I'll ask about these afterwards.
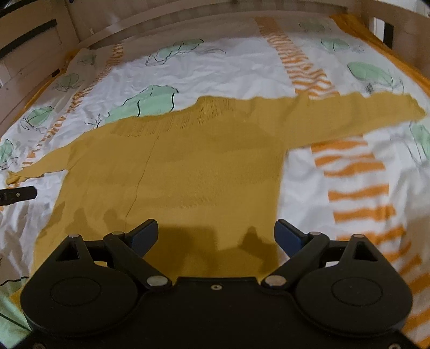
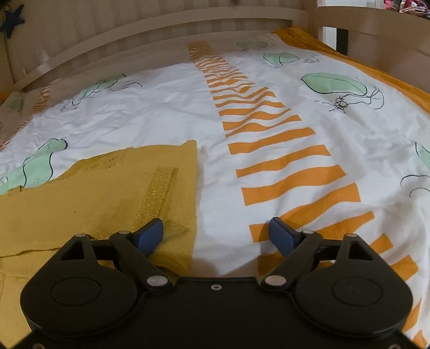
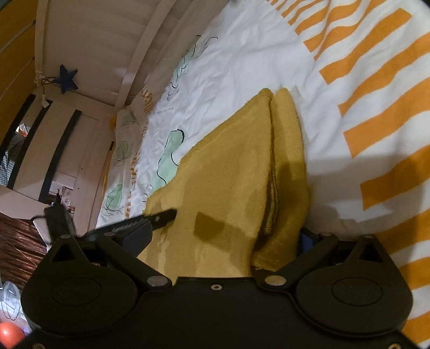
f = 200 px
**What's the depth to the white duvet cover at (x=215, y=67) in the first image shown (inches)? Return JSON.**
{"value_in": 19.8}

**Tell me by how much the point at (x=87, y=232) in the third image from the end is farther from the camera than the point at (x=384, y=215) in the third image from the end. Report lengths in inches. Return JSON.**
{"value_in": 2.6}

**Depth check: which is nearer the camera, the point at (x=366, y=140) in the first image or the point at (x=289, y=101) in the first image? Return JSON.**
{"value": "point at (x=366, y=140) in the first image"}

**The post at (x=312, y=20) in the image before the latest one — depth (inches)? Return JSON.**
{"value_in": 27.3}

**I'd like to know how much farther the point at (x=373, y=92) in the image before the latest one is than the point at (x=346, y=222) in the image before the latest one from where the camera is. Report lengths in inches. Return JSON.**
{"value_in": 6.2}

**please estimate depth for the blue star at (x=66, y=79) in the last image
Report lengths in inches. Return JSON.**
{"value_in": 40.0}

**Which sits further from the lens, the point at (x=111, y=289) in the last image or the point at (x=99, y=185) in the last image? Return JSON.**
{"value": "point at (x=99, y=185) in the last image"}

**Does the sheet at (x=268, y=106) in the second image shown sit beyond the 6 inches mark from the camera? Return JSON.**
{"value": true}

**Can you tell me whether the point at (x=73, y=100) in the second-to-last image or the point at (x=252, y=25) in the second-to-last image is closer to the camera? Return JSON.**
{"value": "point at (x=73, y=100) in the second-to-last image"}

